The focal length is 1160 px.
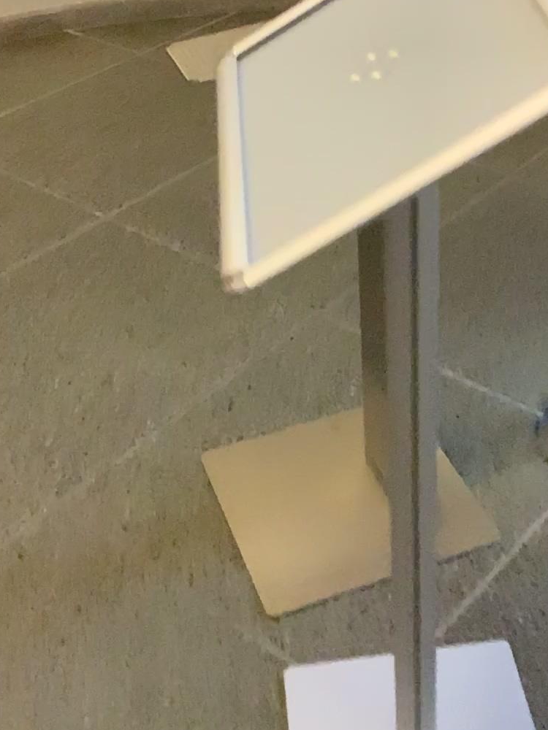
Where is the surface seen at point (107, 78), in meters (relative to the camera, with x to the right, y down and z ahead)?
(-0.50, -0.85, 3.44)

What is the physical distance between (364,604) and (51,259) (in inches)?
48.1

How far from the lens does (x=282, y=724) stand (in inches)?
64.6

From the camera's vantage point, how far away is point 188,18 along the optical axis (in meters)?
3.74

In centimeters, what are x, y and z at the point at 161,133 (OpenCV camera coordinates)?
(-30, -62, 311)

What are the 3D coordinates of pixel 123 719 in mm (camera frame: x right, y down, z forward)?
(-208, 490, 1669)

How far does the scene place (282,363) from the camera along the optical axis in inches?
89.8

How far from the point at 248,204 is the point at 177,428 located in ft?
4.10

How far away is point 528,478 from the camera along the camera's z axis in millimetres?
1962

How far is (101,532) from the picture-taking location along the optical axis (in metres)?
1.96

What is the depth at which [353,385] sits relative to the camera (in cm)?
221

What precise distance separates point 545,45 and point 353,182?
0.17 m

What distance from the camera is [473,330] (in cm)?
230

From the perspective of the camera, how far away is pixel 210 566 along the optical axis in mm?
1877

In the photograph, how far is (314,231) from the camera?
864 millimetres
